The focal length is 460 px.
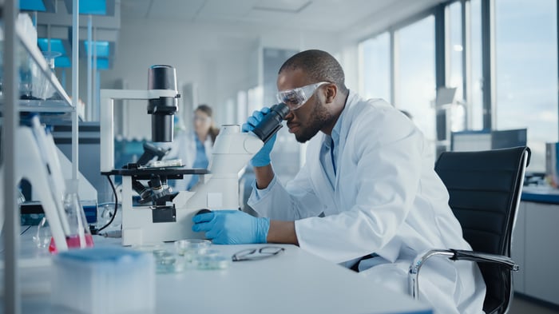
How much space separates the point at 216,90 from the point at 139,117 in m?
1.07

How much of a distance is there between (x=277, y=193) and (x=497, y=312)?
78 centimetres

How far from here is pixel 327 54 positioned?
1.63 metres

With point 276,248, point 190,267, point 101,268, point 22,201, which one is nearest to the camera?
point 101,268

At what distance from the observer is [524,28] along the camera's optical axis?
13.0ft

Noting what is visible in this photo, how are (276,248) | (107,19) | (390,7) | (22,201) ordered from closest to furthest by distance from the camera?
(276,248) → (22,201) → (107,19) → (390,7)

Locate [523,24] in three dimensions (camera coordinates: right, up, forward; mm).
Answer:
(2108, 1146, 3977)

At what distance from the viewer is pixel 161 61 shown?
19.6 feet

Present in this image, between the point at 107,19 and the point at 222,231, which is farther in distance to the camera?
the point at 107,19

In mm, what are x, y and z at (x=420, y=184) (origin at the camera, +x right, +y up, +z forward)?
(436, -84, 1422)

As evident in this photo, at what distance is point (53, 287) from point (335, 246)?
709 mm

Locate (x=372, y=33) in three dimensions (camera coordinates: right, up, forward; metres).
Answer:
(1.28, 1.69, 6.32)

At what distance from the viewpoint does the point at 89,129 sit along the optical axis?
2.23 metres

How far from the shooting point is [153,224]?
1189 millimetres

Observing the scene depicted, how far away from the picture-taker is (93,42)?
3.95 meters

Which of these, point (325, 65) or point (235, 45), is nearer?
point (325, 65)

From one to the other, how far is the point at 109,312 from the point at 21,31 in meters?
0.41

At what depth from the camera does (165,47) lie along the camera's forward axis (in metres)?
6.02

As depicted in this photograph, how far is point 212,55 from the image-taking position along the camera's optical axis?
6203mm

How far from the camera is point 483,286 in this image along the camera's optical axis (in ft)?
4.44

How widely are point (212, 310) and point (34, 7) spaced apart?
206 centimetres

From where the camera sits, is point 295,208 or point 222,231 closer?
point 222,231

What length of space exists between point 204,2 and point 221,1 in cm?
21
